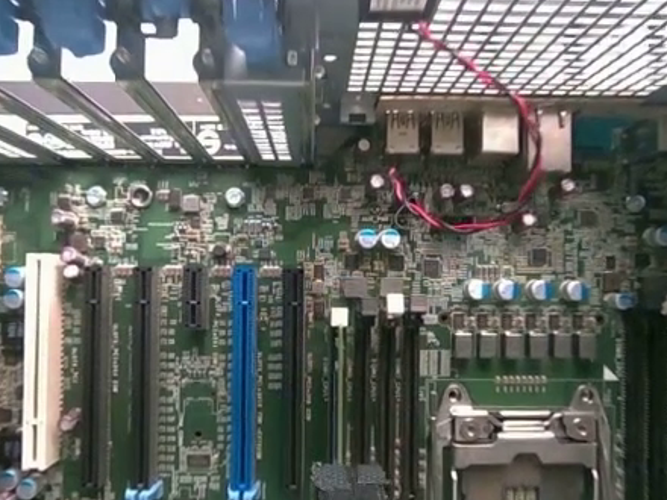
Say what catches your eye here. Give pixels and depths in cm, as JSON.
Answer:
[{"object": "metal CPU socket", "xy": [519, 456], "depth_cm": 24.6}]

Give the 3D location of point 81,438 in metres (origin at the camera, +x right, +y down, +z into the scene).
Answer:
(-0.102, 0.076, 0.235)

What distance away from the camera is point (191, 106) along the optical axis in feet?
0.562

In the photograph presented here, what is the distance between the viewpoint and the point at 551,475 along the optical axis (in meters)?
0.247

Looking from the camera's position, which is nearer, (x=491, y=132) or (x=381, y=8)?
(x=381, y=8)

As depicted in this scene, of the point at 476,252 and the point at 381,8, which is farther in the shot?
the point at 476,252

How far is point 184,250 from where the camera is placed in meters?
0.250

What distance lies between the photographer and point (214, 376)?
0.812 feet

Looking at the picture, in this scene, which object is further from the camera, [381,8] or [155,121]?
[155,121]

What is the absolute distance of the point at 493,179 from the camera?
0.256 metres

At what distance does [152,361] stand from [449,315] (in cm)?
12.4

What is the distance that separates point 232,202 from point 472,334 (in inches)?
4.48

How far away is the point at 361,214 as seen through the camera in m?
0.253

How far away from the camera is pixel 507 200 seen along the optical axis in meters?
0.255

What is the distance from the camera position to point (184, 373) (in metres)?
0.247

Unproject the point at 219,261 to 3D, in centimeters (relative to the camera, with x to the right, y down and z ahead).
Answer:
(-4.8, 0.5, 25.0)

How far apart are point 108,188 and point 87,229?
0.019m

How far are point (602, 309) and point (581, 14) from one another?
0.469 feet
